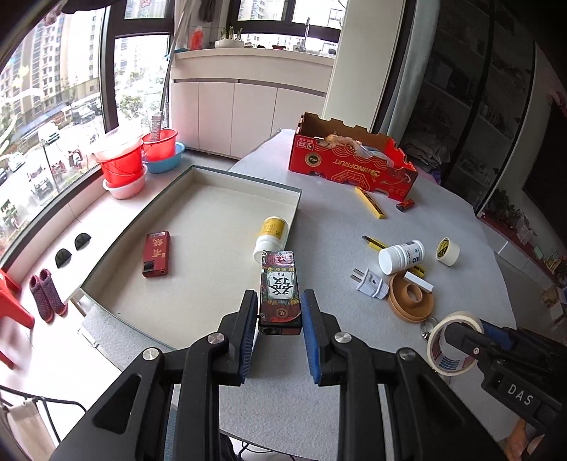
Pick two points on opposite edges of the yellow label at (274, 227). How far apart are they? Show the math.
Actual size ~ 2.8 cm
Edge pixels: (262, 225), (283, 229)
Size in pixels = sqrt((283 - 262)**2 + (229 - 225)**2) = 21 px
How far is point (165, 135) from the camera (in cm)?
132.2
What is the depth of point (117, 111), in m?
0.968
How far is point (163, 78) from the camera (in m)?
1.056
